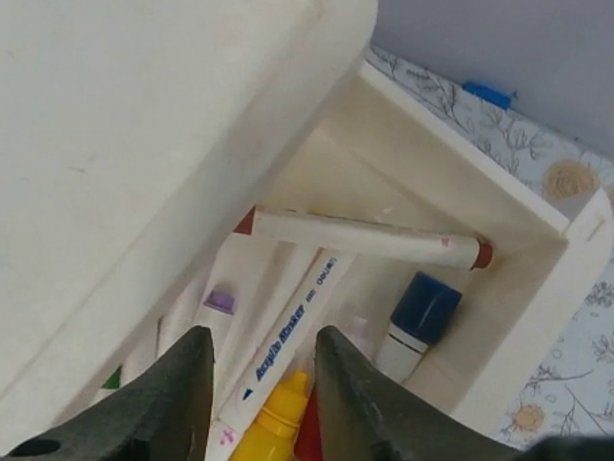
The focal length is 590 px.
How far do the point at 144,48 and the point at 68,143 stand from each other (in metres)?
0.036

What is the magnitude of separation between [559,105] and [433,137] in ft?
0.882

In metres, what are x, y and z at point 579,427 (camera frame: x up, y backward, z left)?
(-0.134, -0.400, -0.184)

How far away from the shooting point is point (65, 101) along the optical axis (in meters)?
0.168

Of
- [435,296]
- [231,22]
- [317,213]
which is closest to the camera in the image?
[231,22]

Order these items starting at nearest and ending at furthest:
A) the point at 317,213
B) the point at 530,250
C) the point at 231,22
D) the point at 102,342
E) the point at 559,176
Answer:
1. the point at 102,342
2. the point at 231,22
3. the point at 530,250
4. the point at 317,213
5. the point at 559,176

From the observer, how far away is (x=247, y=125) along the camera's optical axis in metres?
0.163

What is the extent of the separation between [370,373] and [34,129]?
4.82 inches

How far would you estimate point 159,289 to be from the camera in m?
0.154

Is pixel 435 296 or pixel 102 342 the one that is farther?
pixel 435 296

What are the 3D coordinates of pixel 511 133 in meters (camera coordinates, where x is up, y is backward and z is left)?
(0.068, -0.430, -0.144)

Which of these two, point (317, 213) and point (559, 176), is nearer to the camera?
point (317, 213)

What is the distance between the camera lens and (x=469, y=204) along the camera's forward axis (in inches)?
8.38

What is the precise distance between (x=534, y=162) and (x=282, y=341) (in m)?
0.280

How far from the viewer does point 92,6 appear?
0.568 feet

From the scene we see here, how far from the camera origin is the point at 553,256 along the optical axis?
0.622ft

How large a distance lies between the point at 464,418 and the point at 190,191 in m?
0.106

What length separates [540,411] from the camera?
401mm

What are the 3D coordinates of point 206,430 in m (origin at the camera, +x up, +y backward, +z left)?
(-0.045, -0.127, 0.022)

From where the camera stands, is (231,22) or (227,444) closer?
(231,22)

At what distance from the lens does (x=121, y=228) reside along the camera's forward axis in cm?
16.4

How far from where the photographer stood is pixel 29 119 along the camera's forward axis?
16.7 centimetres
